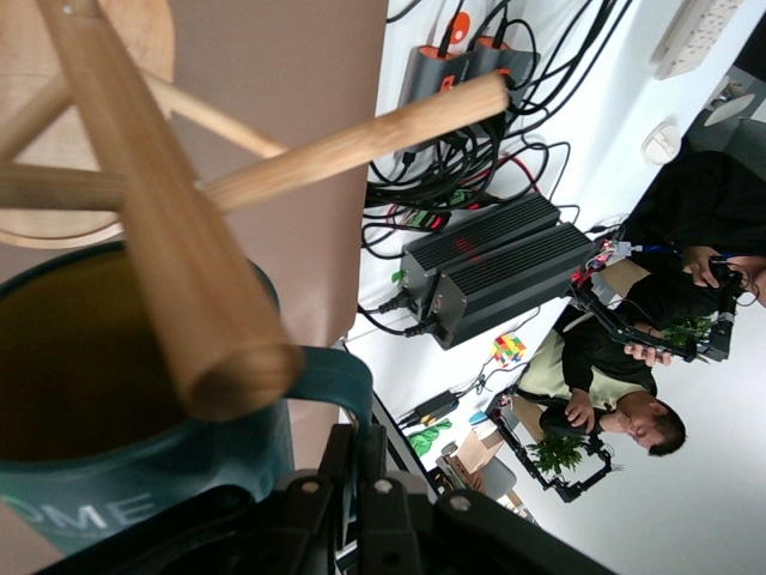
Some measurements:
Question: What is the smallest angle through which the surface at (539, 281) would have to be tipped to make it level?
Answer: Approximately 2 deg.

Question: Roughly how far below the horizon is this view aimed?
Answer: Approximately 30 deg.

